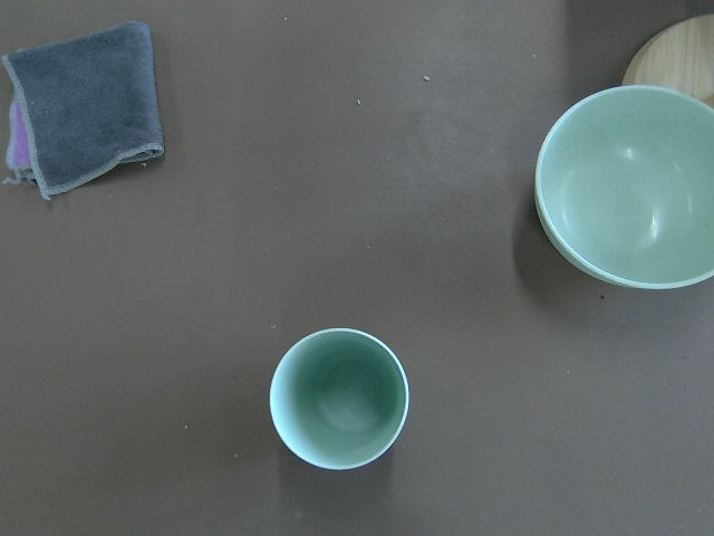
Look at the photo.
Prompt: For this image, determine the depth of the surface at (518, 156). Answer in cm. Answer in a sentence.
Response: The distance between the lens and the surface at (518, 156) is 39 centimeters.

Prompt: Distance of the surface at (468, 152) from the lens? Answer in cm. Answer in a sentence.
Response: Looking through the camera, the surface at (468, 152) is about 40 centimeters away.

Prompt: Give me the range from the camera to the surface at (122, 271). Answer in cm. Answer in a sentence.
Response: Measured from the camera, the surface at (122, 271) is 40 centimeters away.

